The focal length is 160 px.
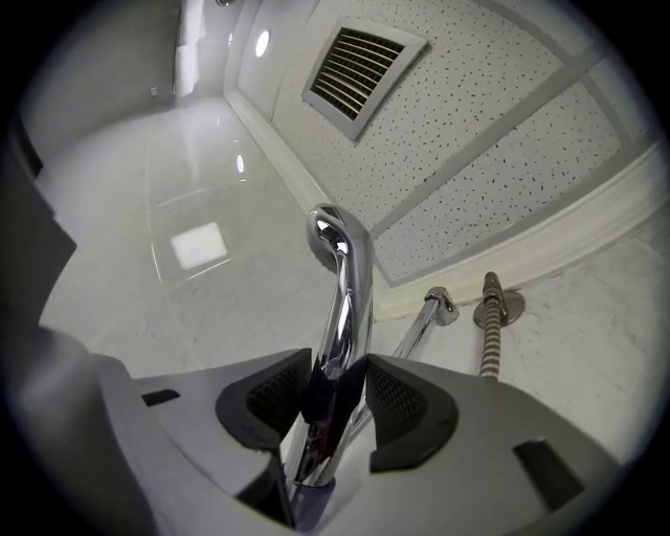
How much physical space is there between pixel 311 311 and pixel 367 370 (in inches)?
11.12

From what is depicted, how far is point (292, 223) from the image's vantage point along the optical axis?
16.51 inches

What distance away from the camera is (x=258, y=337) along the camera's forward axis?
0.290 m

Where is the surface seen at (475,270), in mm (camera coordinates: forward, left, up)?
(225, -244, 2)

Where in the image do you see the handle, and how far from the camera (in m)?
(340,305), 0.103 m

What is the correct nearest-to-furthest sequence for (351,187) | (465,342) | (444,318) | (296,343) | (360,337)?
(360,337), (465,342), (444,318), (296,343), (351,187)

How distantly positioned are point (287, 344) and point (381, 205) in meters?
0.371

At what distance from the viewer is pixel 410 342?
0.171 metres

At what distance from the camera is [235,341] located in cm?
26.6

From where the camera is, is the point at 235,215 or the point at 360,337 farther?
the point at 235,215

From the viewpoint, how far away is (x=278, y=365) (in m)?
0.077

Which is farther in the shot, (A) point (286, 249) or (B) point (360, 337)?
(A) point (286, 249)

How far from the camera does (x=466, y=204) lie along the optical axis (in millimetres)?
215

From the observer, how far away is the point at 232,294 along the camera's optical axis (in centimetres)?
29.5

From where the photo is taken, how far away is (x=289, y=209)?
429 millimetres

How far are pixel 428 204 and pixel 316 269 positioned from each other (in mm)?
294

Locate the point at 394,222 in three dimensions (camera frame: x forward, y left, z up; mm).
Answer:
(335, -128, 110)

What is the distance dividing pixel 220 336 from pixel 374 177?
461mm
